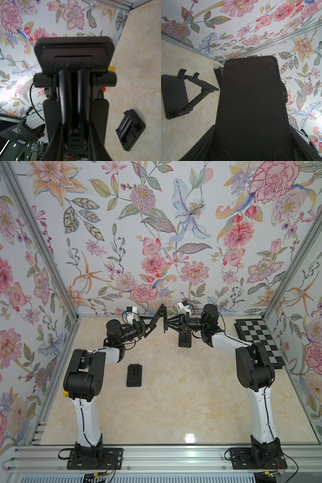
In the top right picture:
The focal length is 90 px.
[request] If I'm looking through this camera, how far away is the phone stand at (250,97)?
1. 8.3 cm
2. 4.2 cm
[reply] 1
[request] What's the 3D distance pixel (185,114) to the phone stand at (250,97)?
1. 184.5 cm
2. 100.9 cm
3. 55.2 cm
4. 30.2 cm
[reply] 4
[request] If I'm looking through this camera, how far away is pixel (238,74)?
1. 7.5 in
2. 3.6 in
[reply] 2
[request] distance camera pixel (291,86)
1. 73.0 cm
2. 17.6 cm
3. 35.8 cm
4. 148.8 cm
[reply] 1
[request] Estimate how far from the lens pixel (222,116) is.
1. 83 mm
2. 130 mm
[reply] 1
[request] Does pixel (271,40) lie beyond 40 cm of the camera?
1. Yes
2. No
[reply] 1
